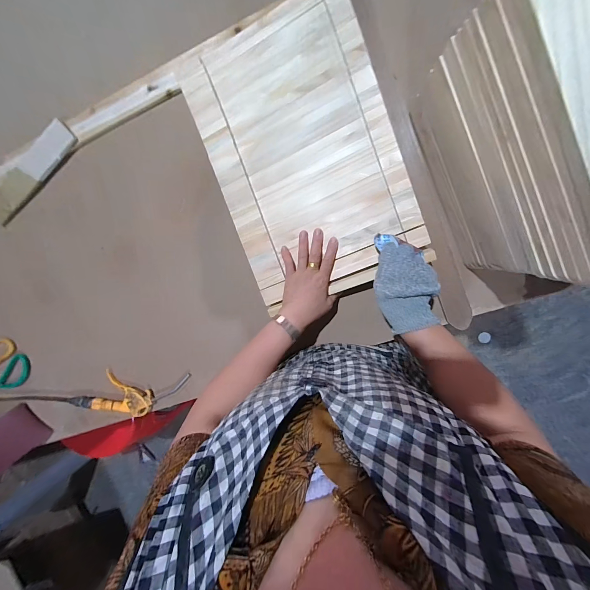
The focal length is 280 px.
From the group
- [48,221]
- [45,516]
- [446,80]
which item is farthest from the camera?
[45,516]

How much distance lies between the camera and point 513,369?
1.259m

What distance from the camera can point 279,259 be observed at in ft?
1.659

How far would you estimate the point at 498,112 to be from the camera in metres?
0.298

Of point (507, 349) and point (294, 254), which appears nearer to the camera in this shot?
point (294, 254)

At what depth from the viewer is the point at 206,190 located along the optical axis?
1.798 feet

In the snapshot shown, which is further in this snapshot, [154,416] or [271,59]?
[154,416]

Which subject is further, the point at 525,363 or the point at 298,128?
the point at 525,363

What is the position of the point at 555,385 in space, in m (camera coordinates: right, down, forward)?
(1.216, 0.421, 1.297)

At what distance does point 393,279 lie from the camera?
402 mm

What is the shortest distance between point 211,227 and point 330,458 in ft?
1.601

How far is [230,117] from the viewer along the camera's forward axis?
0.488 m

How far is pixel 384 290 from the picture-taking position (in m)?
0.411

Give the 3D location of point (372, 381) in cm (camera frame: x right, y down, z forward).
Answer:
(7.8, 8.8, 28.1)

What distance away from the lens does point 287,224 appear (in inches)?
19.76

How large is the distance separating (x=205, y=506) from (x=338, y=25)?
2.038ft

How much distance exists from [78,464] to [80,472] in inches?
2.27

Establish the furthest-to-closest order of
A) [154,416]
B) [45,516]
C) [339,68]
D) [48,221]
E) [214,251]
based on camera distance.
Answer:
[45,516] > [154,416] > [48,221] > [214,251] > [339,68]

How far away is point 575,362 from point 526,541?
62.89 inches

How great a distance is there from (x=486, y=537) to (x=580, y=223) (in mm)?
276

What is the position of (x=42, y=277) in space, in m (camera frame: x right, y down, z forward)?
(-0.605, -0.042, 0.667)

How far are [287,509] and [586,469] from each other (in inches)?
75.26

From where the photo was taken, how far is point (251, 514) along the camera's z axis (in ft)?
0.600
